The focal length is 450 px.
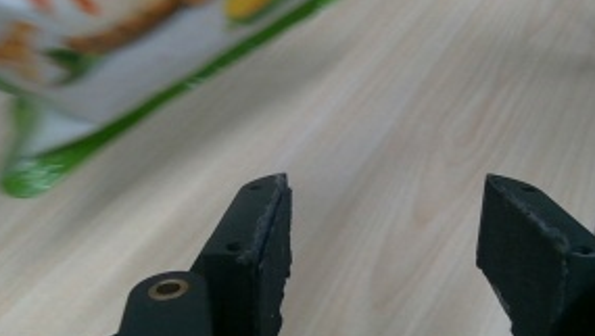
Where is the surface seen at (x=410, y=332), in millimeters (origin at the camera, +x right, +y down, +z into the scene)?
(42, 62, 164)

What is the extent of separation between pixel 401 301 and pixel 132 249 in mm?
113

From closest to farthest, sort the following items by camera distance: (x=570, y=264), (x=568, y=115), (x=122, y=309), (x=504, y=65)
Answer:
(x=570, y=264) → (x=122, y=309) → (x=568, y=115) → (x=504, y=65)

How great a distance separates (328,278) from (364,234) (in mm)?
25

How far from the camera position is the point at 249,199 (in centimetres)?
9.4

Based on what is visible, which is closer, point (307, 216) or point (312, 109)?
point (307, 216)

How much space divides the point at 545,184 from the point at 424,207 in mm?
60

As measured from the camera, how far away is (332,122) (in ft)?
0.768

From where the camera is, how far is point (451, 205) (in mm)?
198

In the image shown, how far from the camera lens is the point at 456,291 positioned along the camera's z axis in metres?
0.173

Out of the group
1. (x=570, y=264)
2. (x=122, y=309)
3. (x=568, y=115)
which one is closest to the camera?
(x=570, y=264)

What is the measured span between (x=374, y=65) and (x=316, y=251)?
0.406ft

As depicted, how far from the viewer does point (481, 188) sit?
7.94 inches

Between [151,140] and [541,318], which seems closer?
[541,318]

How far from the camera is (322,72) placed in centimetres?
25.9

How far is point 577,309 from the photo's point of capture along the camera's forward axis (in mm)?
67

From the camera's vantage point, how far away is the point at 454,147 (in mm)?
218

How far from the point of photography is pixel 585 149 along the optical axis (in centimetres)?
21.2

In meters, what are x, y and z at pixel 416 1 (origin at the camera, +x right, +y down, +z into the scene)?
(0.080, -0.112, 0.298)

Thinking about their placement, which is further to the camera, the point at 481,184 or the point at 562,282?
the point at 481,184

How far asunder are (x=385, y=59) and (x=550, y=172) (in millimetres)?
111

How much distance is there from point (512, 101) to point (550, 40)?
0.066 metres

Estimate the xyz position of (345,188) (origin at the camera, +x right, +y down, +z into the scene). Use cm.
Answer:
(2.2, 1.0, 20.7)
